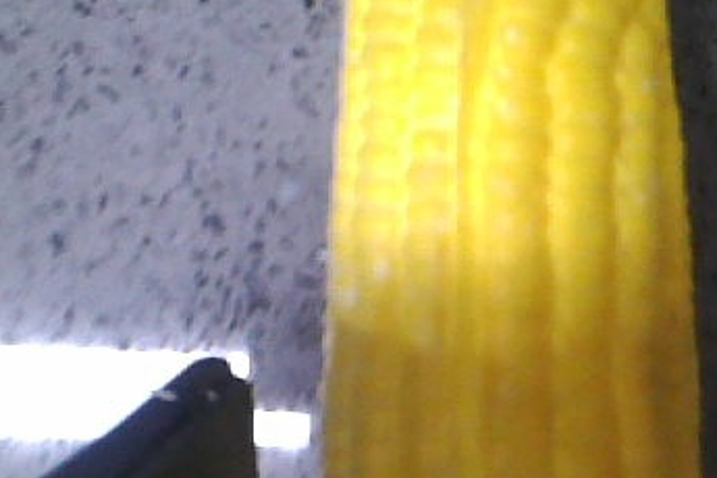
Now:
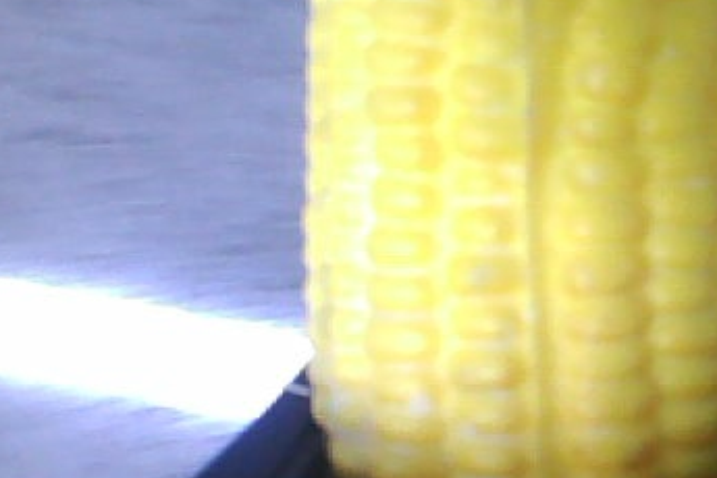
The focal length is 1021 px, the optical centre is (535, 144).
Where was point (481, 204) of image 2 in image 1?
moved
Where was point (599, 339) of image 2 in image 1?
moved
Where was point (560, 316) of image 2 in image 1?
moved
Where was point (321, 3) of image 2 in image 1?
moved
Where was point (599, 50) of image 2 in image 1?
moved
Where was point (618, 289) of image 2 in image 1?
moved
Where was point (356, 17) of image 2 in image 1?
moved
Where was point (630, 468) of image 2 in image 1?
moved
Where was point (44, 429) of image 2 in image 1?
out of view
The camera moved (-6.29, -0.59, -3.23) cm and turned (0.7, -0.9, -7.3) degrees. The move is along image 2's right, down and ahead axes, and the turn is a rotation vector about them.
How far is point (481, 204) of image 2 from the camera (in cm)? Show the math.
Match in image 1: it moved, so can't triangulate
Depth ≈ 8.4 cm
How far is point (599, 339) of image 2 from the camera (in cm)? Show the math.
Match in image 1: it moved, so can't triangulate
Depth ≈ 8.4 cm
